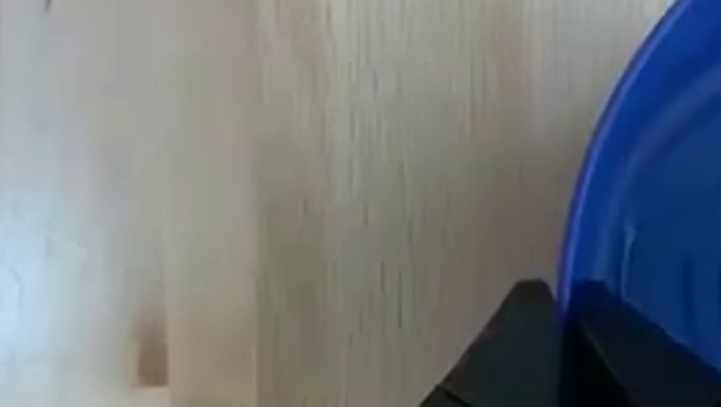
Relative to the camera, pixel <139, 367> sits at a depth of 27 cm.
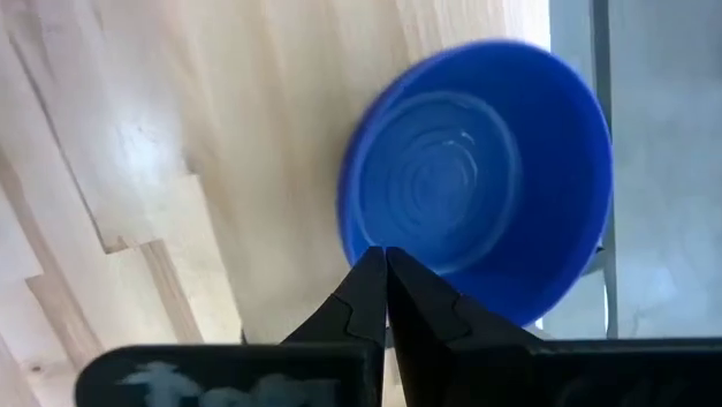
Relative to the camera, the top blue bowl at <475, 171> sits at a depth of 20 cm.
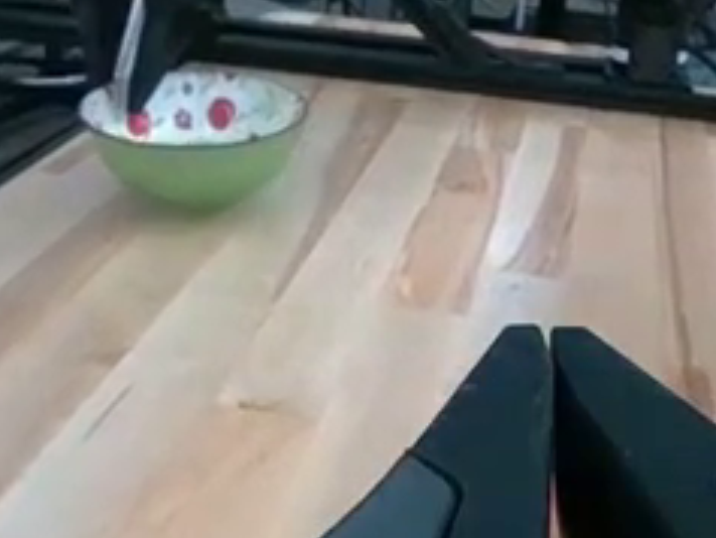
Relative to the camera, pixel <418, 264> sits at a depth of 51 cm.
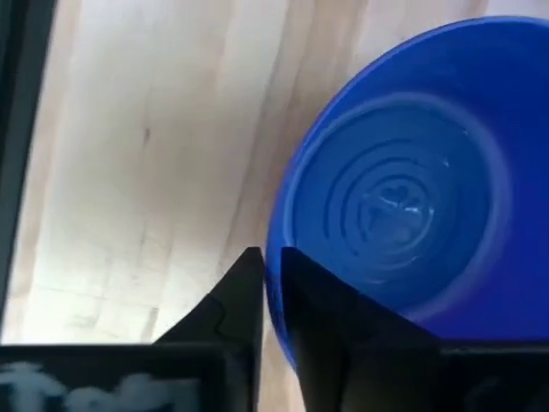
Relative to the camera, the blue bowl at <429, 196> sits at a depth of 14 cm.
